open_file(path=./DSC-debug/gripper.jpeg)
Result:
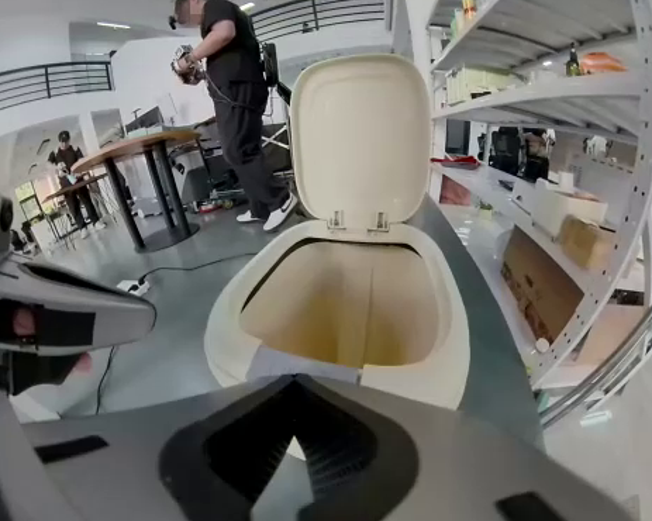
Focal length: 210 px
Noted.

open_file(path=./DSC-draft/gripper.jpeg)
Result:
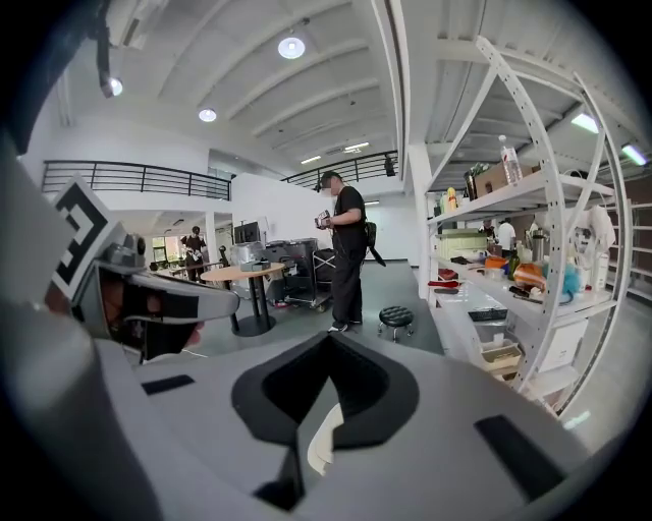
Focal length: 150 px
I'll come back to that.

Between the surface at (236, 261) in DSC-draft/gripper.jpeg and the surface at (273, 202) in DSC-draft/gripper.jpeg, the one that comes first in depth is the surface at (236, 261) in DSC-draft/gripper.jpeg.
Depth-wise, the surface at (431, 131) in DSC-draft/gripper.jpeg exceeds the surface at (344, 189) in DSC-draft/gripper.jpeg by 27.2 cm.
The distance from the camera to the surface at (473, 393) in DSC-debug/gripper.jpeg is 44.5 cm.
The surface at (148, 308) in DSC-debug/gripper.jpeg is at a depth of 10.3 cm.
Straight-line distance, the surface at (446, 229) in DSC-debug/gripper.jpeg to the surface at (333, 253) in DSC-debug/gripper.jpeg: 114.7 cm.
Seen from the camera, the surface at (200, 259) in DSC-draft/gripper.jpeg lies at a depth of 281.7 cm.
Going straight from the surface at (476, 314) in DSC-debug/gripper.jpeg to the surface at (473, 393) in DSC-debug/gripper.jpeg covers 29.9 cm.
